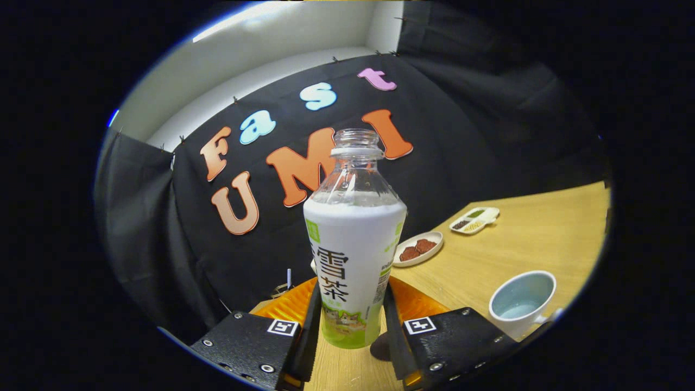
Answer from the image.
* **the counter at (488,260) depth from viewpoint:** 280 millimetres
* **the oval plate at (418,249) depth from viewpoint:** 520 millimetres
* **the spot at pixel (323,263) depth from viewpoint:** 95 millimetres
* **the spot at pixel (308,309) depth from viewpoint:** 92 millimetres
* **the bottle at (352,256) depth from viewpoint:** 86 millimetres
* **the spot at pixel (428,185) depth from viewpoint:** 750 millimetres
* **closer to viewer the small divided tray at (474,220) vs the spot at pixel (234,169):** the small divided tray at (474,220)
